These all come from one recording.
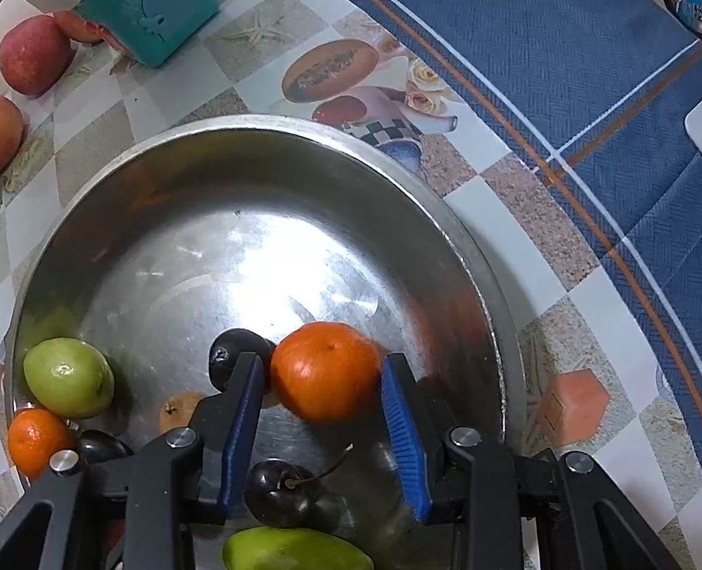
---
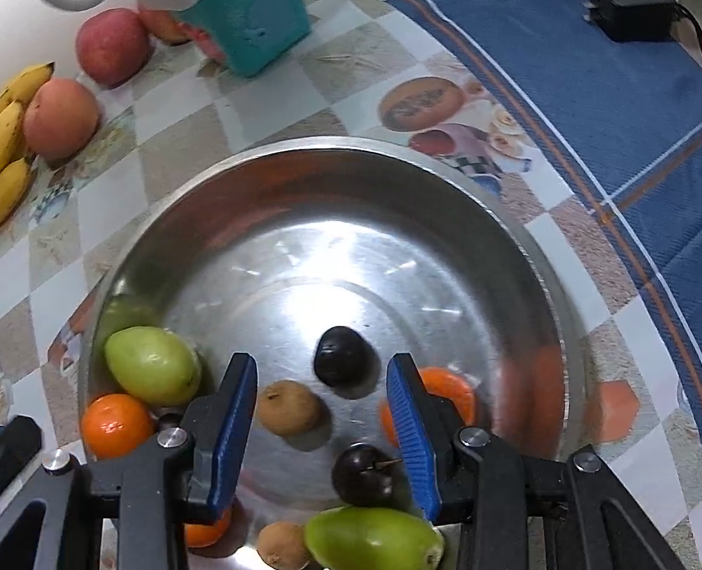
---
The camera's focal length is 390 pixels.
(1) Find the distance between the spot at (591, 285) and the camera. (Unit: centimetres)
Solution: Looks like 16.7 cm.
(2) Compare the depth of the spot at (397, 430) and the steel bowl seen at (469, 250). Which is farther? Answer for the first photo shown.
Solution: The steel bowl seen at (469, 250) is farther.
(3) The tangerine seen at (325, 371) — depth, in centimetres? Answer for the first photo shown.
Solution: It's about 11.6 cm away.
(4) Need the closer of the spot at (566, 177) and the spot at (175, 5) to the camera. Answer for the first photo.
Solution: The spot at (566, 177) is the nearer one.
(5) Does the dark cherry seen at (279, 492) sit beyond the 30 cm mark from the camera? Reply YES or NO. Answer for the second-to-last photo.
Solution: NO
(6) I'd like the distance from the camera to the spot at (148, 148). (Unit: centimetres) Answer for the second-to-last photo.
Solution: Around 15.3 cm.
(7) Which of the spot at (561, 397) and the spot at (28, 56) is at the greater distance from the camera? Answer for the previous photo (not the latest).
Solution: The spot at (28, 56) is more distant.
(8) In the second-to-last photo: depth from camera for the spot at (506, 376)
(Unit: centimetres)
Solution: 11.0 cm or so.
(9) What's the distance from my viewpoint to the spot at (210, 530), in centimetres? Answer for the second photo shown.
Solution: I'd estimate 14.5 cm.
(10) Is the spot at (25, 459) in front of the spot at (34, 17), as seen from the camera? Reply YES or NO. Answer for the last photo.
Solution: YES
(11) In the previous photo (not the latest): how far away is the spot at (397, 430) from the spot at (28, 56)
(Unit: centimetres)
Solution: 37.7 cm or so.
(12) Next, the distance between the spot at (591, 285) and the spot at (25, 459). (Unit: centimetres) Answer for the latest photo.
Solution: 26.9 cm
